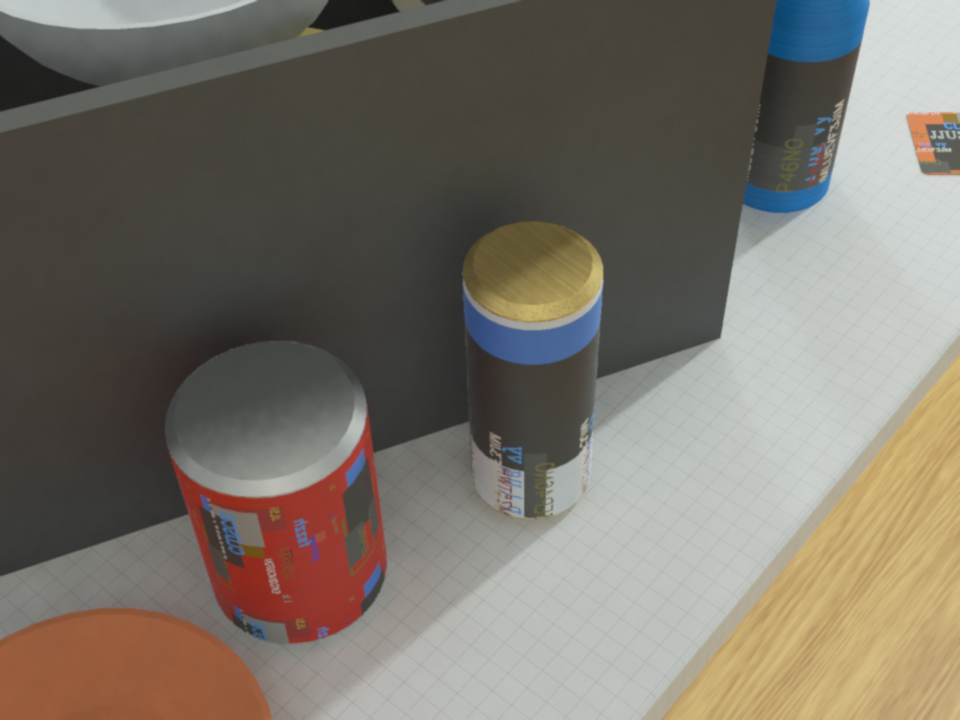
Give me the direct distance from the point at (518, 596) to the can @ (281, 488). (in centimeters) The distance is about 13.7 cm.
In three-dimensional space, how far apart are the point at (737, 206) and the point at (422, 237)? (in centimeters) ~15.1 cm
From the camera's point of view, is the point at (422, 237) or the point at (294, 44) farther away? The point at (422, 237) is farther.
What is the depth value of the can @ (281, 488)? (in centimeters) Roughly 47.1 cm from the viewpoint.
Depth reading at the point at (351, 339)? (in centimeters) It's roughly 55.7 cm from the lens.
